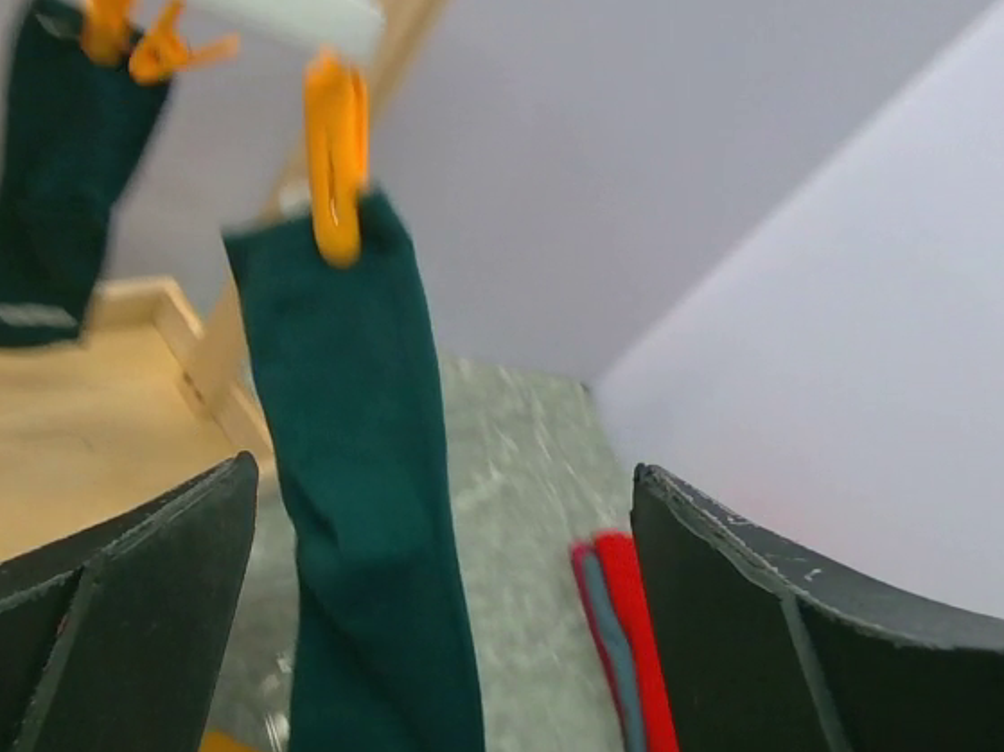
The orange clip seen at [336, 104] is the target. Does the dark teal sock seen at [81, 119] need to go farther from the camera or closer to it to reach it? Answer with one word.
closer

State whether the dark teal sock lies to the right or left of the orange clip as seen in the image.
left

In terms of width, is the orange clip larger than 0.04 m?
nope

